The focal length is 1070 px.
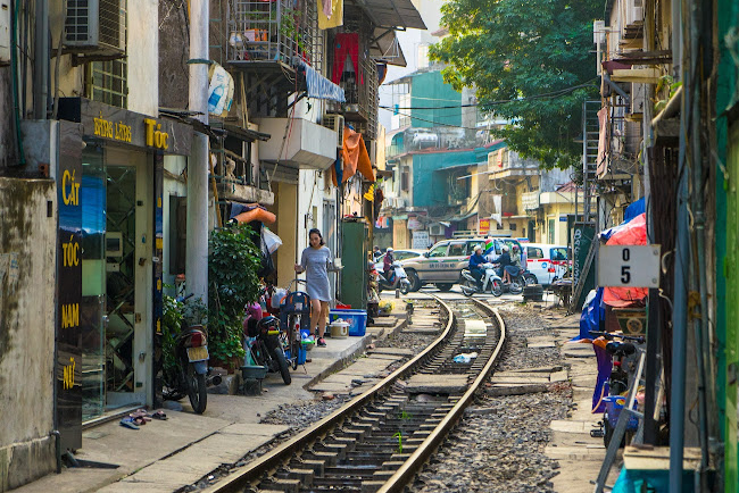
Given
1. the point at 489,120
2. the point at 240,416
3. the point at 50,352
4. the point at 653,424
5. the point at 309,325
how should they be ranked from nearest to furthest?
the point at 653,424, the point at 50,352, the point at 240,416, the point at 309,325, the point at 489,120

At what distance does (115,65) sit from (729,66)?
7281 millimetres

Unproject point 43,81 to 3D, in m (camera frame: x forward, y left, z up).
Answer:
(8.86, 2.72, 1.38)

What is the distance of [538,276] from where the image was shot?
38.3 metres

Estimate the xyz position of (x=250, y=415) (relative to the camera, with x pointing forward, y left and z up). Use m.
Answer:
(11.94, 1.33, -1.89)

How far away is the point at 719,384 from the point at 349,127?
2175cm

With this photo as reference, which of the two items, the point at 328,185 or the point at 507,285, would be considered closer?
the point at 328,185

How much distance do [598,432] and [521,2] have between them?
23.6 m

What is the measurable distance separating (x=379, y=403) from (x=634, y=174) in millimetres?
12624

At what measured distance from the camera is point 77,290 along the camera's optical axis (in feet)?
30.4

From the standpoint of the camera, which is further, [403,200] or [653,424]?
[403,200]

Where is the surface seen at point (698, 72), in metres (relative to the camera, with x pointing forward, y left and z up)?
(5.67, -1.73, 0.92)

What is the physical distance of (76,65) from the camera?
1004cm

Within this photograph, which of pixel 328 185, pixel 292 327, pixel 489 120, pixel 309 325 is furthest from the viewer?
pixel 489 120

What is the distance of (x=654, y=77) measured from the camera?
1188cm

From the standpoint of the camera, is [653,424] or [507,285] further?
[507,285]

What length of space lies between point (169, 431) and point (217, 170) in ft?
17.6

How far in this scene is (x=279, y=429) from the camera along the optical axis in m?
11.0

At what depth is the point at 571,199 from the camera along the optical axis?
170ft

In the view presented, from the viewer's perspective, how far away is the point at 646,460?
19.8ft

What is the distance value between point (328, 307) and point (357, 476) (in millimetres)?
9777

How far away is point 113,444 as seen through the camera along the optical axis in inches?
382

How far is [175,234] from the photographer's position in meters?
13.3
